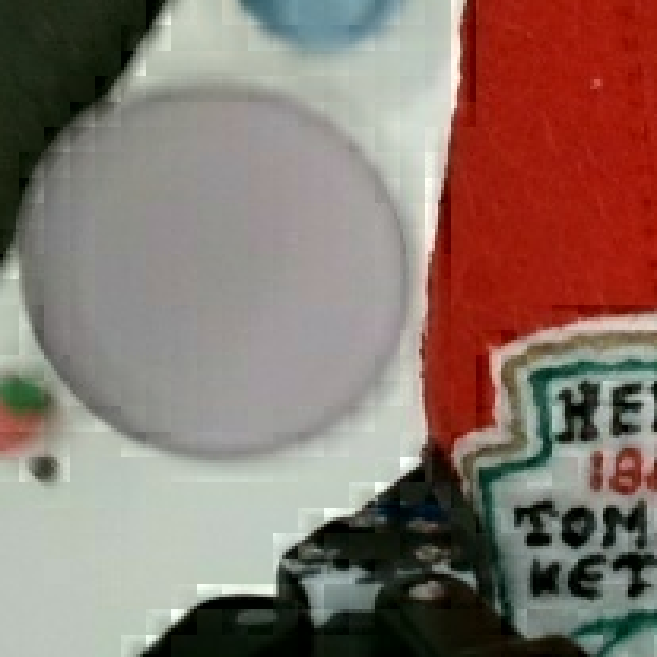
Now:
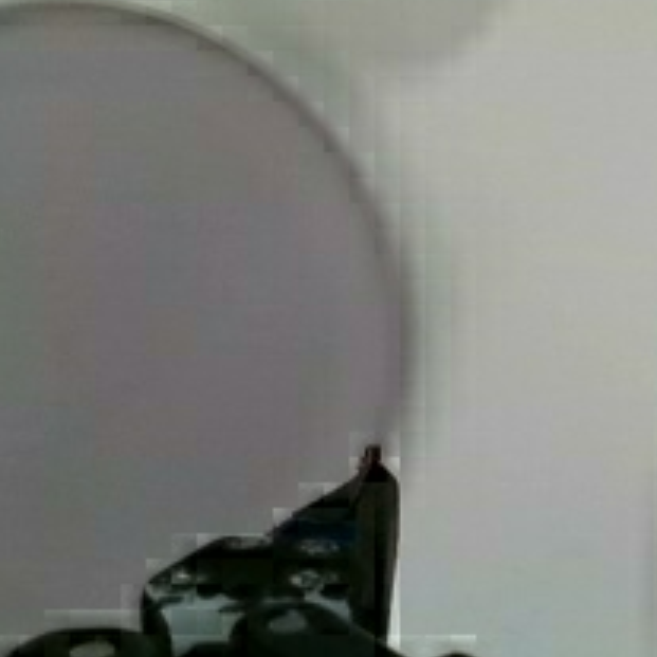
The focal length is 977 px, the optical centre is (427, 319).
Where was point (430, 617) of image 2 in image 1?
hidden
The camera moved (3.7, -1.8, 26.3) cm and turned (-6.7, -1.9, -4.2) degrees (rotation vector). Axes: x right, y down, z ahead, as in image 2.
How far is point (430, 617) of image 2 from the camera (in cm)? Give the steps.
Same point in image 1: hidden, so can't triangulate
Depth by eye ≈ 33.1 cm
